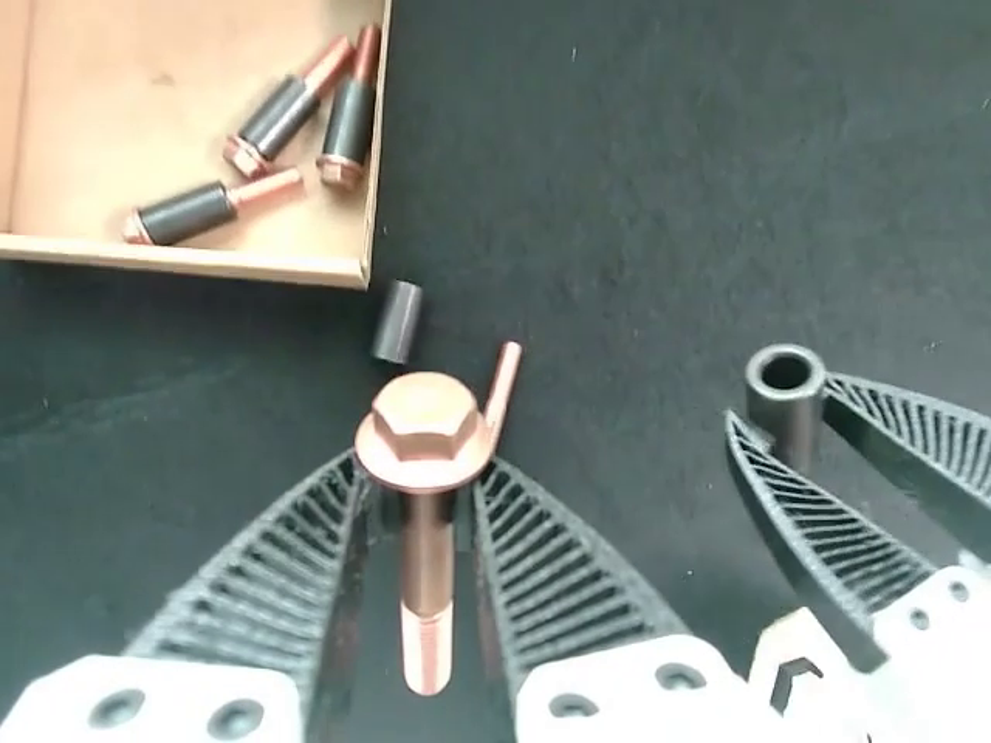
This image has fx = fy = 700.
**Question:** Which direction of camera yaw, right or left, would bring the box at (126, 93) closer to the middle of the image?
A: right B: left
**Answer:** B

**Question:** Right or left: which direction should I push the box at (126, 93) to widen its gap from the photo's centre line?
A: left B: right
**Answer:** A

